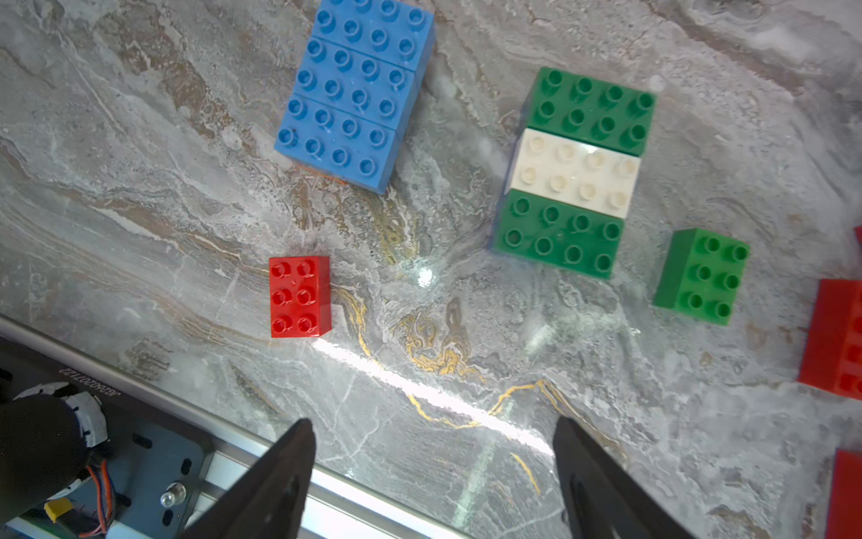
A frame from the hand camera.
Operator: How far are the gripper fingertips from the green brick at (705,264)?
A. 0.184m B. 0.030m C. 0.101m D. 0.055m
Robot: A.
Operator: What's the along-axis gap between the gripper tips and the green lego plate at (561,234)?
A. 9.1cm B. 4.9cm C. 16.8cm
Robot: A.
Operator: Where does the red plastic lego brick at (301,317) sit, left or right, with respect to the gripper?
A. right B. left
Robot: B.
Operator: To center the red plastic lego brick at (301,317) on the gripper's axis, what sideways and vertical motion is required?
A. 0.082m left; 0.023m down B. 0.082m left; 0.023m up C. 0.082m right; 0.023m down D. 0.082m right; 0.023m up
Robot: A.
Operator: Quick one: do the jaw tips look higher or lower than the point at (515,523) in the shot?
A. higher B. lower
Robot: A.
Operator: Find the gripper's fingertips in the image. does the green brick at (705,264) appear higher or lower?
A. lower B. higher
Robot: B.
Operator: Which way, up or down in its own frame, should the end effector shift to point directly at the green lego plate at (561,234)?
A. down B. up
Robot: B.
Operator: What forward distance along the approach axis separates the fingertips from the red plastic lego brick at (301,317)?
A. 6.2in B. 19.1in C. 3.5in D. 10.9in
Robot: C.
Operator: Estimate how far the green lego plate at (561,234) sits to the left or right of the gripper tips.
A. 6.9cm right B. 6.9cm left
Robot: A.
